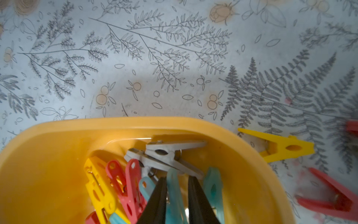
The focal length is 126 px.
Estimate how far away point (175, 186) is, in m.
0.093
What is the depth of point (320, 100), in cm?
11.0
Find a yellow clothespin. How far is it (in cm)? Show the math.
Pixel: (280, 147)
Endpoints: (273, 161), (277, 135)
Size in the image = sqrt((277 - 273)^2 + (161 - 135)^2) = 26 px
Real size: about 2.0 cm
Distance = focal length * real size / size in the image = 126 * 2.0 / 26 = 9.7 cm
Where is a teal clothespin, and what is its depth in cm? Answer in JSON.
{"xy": [174, 186], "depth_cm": 9.3}
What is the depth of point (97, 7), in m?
0.142
